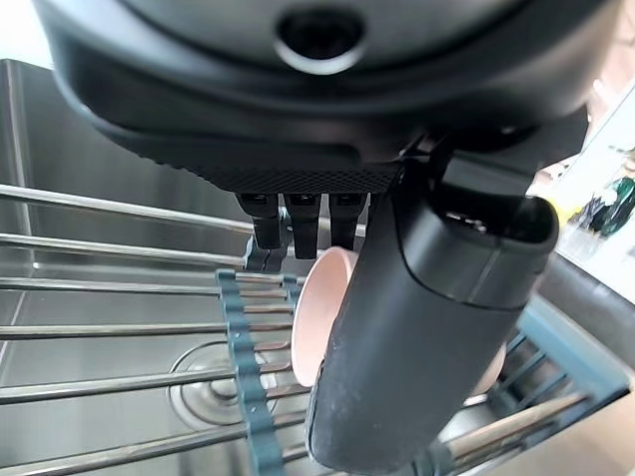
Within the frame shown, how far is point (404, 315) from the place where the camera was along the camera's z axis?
6.5 centimetres

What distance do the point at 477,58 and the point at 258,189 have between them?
2.55 inches

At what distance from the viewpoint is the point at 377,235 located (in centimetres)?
6.7

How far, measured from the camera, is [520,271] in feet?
0.18

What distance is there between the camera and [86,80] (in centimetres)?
5.1

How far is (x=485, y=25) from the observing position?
4.4 centimetres

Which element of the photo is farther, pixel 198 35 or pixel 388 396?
pixel 388 396

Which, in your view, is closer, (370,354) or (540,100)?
(540,100)

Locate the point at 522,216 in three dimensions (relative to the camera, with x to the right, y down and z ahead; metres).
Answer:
(0.041, -0.004, 0.058)

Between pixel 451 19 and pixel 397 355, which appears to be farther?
pixel 397 355

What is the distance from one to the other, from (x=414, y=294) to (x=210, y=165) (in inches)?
2.13

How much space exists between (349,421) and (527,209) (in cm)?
7.3

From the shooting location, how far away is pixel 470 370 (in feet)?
0.23

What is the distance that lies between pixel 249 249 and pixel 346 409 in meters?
0.11

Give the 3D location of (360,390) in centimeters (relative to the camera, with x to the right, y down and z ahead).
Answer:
(1.2, 4.1, 8.0)

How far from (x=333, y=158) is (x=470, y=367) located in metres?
0.06

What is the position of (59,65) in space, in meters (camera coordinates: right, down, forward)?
(-0.042, -0.028, 0.052)

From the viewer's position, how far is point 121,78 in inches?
1.97

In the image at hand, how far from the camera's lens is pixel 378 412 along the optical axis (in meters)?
0.08

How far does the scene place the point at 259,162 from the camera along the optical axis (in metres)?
0.07

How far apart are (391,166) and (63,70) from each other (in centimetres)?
6.6
